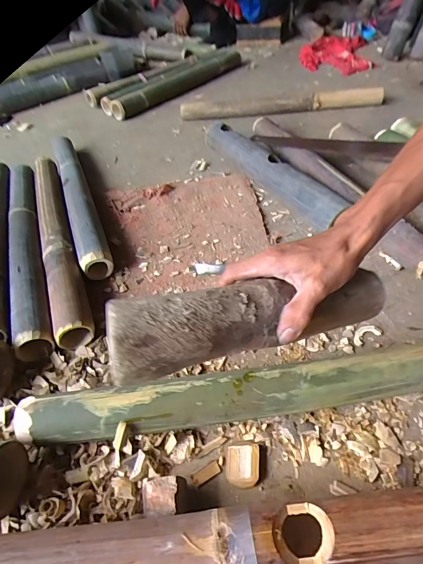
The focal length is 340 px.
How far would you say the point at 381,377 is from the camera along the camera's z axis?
412 millimetres

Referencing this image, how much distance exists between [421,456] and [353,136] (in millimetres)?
707

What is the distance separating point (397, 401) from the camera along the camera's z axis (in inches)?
17.50

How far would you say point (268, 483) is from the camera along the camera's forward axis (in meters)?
0.398

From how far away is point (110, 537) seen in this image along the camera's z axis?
304 mm

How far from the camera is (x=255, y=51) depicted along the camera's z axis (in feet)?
4.425

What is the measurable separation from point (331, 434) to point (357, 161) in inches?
24.96

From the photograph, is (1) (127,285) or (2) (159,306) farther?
(1) (127,285)

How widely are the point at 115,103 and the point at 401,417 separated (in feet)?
4.279

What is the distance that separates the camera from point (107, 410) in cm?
40.2

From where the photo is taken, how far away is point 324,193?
63.9 cm

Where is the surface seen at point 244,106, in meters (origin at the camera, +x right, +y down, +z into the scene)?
(0.103, -0.546, 1.059)

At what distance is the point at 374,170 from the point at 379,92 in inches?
14.42

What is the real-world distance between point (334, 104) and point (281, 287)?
3.032 ft

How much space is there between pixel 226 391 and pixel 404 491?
7.85 inches

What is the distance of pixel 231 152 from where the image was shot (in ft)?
2.781

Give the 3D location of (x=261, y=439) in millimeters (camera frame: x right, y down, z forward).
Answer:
(62, 198, 428)

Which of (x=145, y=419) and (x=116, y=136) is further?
(x=116, y=136)

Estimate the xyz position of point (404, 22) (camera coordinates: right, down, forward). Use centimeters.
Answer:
(61.3, -82.3, 108.1)

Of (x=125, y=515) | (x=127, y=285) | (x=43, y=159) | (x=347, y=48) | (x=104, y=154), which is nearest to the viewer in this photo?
(x=125, y=515)

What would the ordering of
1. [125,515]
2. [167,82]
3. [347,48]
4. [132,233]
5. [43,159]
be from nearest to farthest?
[125,515] < [132,233] < [43,159] < [347,48] < [167,82]

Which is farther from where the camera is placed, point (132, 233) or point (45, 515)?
point (132, 233)

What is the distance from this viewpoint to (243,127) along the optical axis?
1.078m
